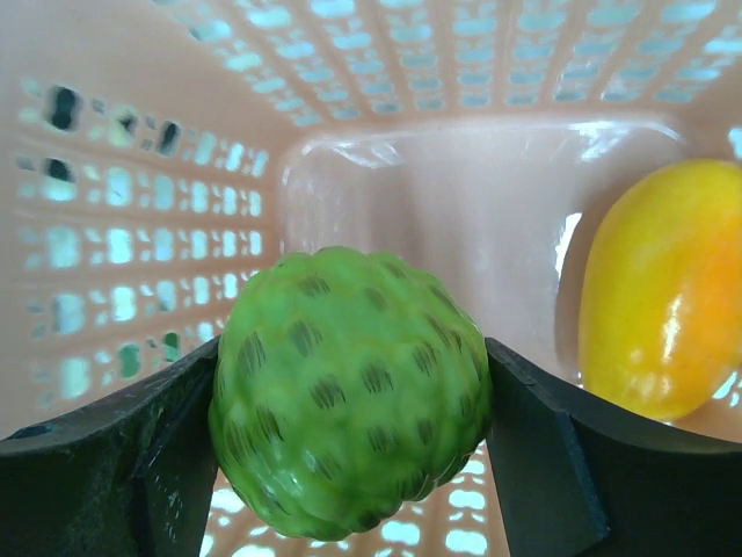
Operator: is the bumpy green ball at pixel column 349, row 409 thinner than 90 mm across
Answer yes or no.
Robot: yes
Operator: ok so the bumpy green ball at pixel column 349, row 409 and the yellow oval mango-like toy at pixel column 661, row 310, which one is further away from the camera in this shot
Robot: yellow oval mango-like toy
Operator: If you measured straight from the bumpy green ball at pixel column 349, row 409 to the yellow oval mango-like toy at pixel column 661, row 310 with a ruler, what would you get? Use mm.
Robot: 151
